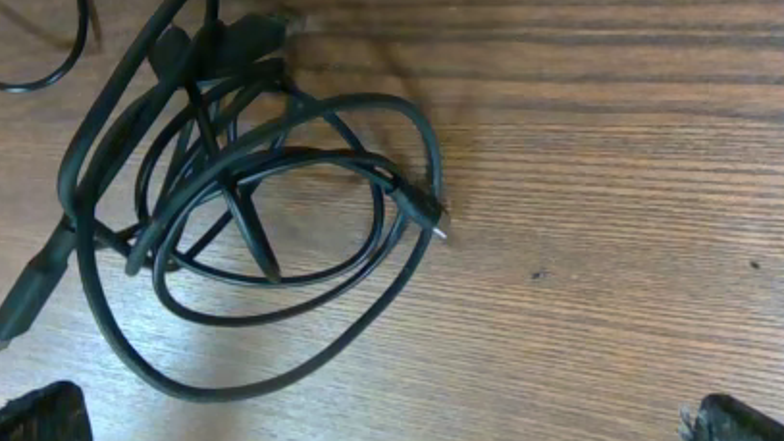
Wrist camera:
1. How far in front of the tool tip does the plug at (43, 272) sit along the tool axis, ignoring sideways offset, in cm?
6.6 centimeters
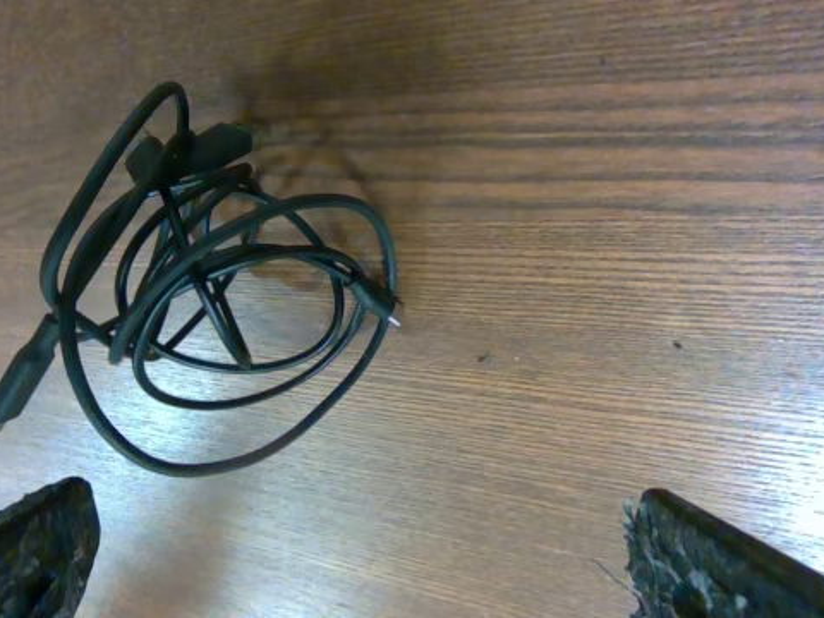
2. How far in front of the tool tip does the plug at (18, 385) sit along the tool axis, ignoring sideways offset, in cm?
6.2 centimeters
